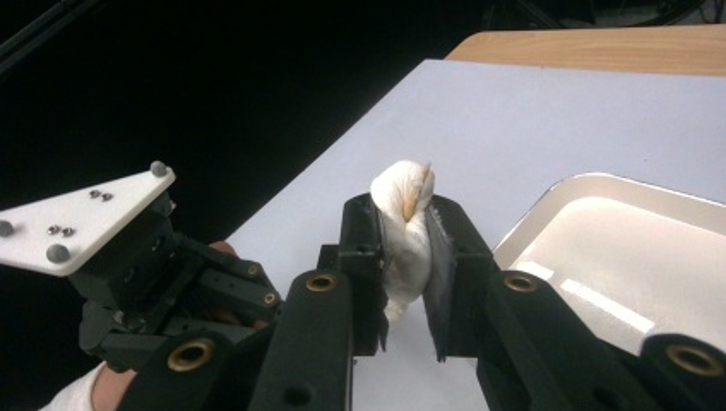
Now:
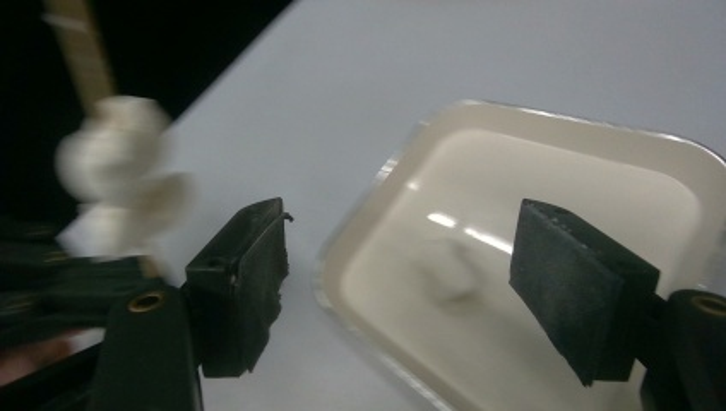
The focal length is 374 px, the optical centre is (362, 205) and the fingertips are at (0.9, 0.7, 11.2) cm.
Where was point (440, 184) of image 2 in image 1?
[564, 244]
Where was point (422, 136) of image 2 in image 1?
[549, 200]
